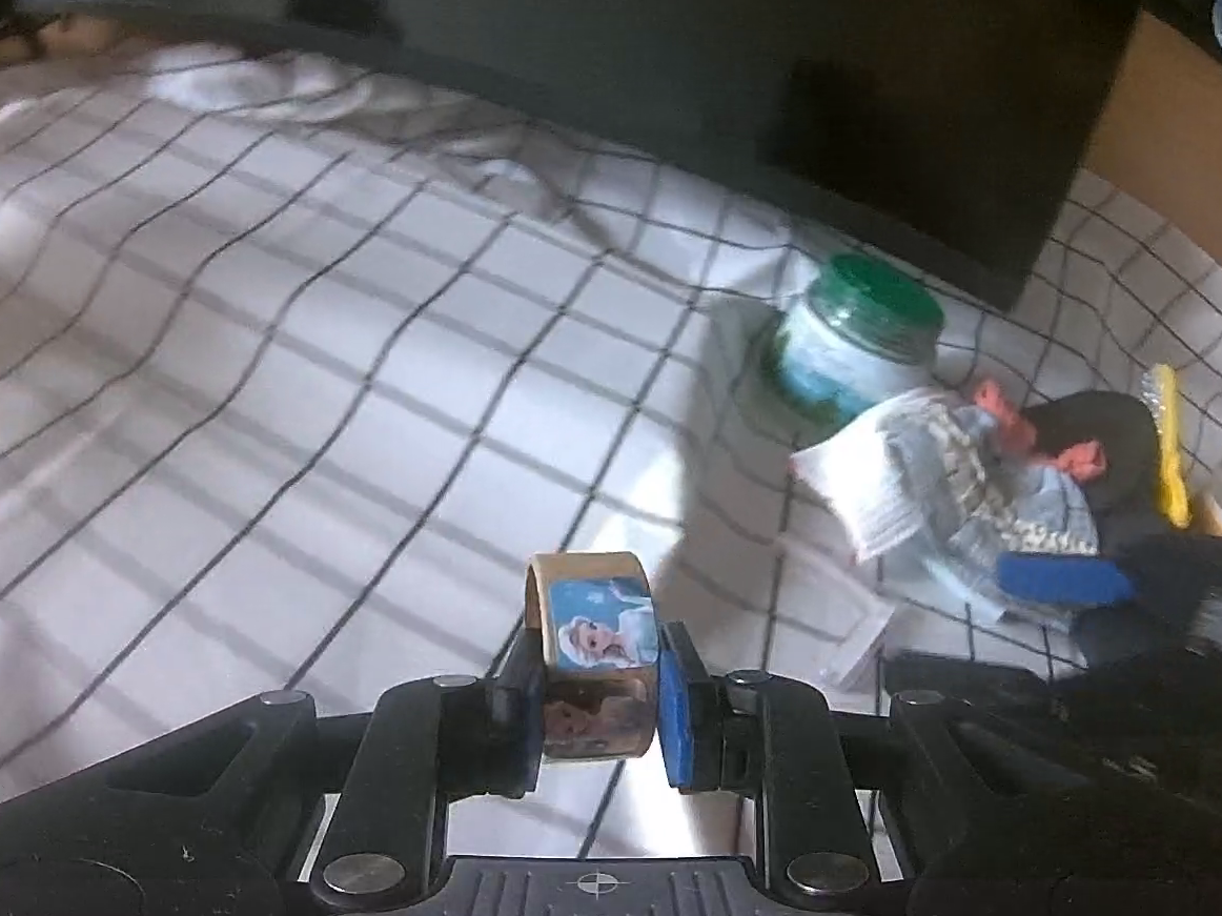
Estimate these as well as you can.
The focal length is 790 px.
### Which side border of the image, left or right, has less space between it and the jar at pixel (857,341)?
right

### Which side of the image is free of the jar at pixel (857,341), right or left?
left

